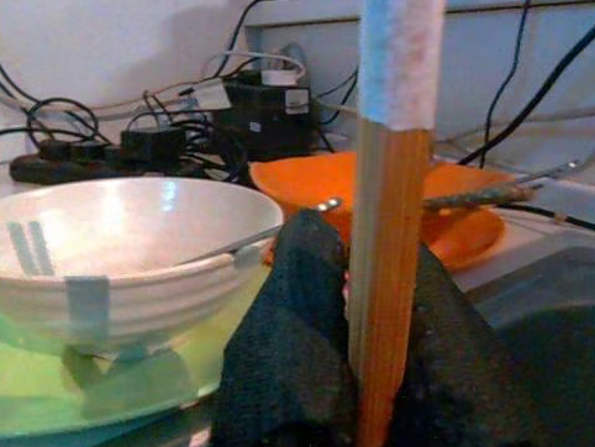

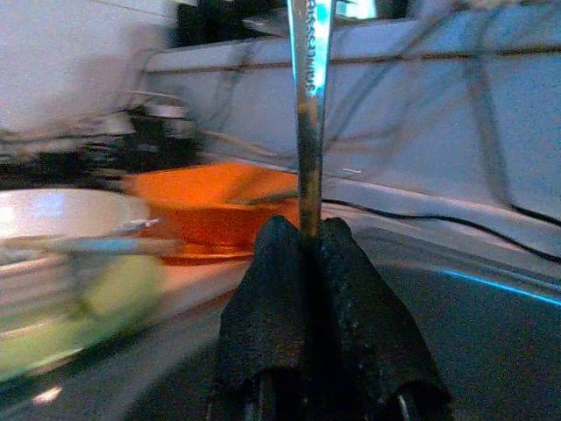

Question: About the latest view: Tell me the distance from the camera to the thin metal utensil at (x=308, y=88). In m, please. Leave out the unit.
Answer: 0.079

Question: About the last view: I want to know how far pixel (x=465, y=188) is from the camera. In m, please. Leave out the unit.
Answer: 0.376

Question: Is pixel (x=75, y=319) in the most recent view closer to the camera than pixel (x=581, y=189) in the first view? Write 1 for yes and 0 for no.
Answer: 1

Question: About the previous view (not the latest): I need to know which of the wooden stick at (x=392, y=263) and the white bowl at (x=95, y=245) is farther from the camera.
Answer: white bowl

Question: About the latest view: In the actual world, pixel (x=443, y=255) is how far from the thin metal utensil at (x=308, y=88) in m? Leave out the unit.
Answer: 0.313

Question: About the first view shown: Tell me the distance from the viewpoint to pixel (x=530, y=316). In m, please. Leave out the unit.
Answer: 0.304

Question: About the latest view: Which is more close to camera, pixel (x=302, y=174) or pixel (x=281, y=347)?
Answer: pixel (x=281, y=347)

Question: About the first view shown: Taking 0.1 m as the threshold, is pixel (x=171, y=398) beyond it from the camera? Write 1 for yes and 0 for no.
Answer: 1

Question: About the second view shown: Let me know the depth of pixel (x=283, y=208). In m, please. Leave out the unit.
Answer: 0.336

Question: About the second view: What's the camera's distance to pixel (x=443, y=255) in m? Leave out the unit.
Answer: 0.342

